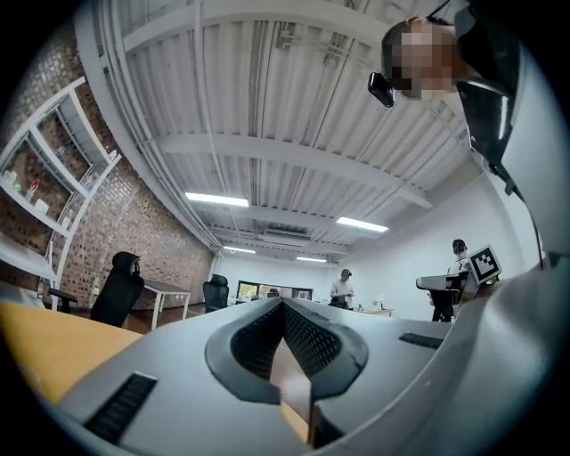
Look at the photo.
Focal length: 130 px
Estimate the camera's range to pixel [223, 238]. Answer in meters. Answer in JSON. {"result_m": 4.85}
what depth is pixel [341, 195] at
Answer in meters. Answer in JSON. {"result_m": 2.51}
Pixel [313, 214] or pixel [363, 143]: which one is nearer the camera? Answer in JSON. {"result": "pixel [363, 143]"}
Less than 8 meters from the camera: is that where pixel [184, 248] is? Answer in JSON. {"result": true}
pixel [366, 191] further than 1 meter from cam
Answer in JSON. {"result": true}
